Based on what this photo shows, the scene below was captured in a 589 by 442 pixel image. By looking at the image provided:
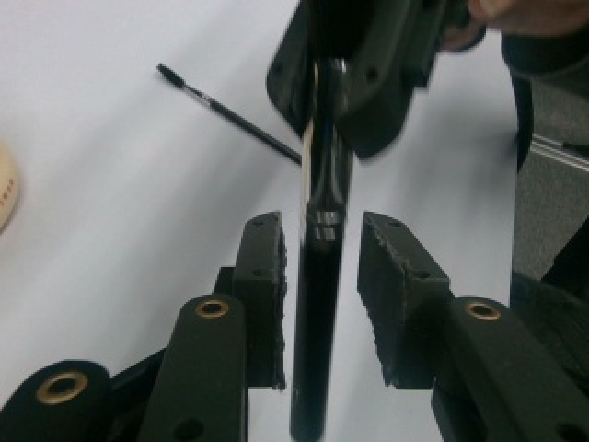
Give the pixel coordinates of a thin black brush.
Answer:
(229, 113)

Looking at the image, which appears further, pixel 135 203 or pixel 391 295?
pixel 135 203

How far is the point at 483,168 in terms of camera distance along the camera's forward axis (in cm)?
29.6

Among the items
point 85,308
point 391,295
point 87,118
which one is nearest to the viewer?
point 391,295

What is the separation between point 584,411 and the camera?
0.164ft

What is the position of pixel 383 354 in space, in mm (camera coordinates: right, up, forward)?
(19, -29, 87)

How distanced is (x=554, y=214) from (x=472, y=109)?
41.01 inches

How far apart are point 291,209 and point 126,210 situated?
10.1cm

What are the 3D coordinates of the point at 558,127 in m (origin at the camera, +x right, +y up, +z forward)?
(0.920, 0.324, 1.400)

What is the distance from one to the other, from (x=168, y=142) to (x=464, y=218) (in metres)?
0.206

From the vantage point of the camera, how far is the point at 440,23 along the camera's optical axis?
97mm

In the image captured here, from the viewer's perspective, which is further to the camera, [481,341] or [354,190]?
[354,190]

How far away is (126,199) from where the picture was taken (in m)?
0.241

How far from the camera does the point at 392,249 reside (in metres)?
0.088

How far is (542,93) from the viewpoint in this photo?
1511 millimetres

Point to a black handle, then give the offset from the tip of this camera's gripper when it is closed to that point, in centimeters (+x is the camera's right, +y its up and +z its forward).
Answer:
[319,304], offset (-0.2, -1.3, -1.9)

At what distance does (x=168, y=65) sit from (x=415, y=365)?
310 millimetres

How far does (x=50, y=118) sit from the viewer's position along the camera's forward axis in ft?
0.887

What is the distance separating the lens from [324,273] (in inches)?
3.59
